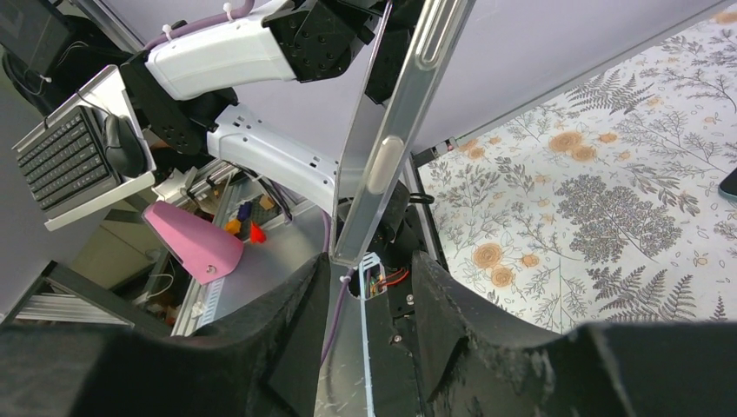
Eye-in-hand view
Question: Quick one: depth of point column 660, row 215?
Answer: ~0.413 m

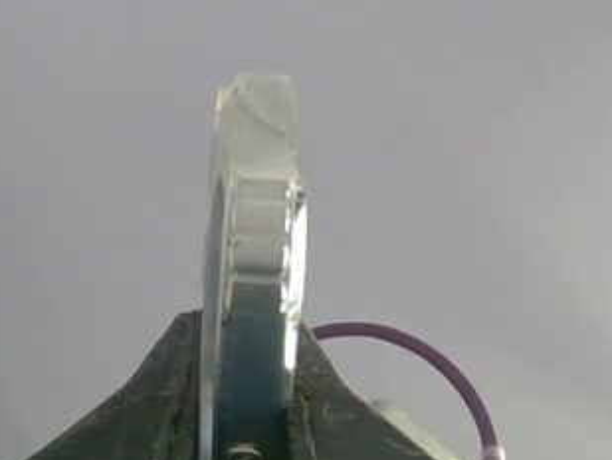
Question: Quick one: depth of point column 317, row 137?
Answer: ~0.823 m

